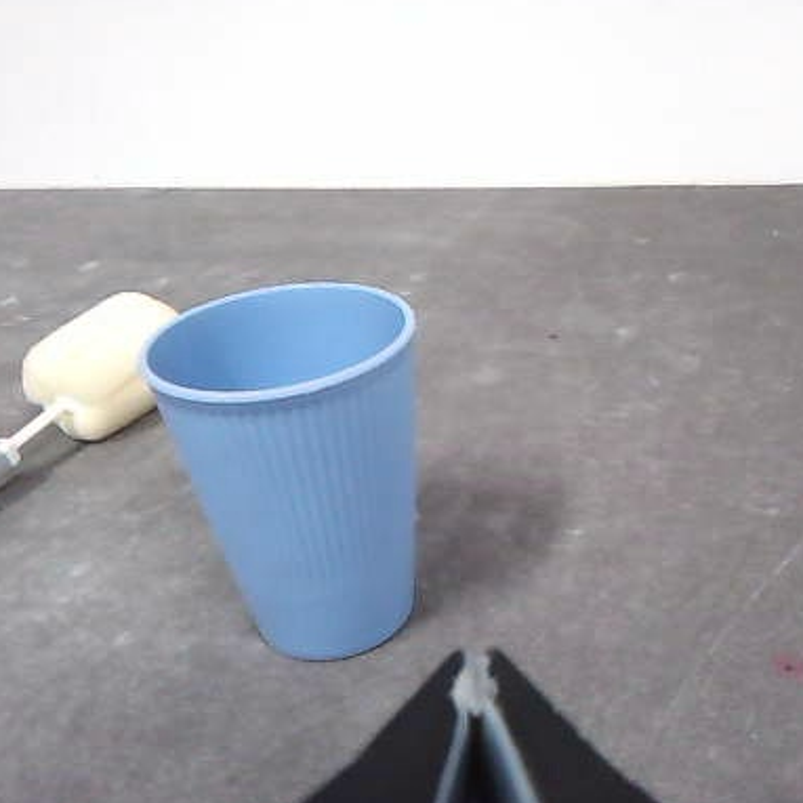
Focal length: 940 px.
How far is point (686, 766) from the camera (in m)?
0.268
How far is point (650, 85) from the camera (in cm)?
68.1
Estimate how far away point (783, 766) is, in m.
0.266
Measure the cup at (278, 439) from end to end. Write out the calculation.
Actual span ≈ 12.1 cm
Opposite edges: (276, 287), (281, 653)
Apparent span = √((281 - 276)² + (653 - 287)²) = 366 px
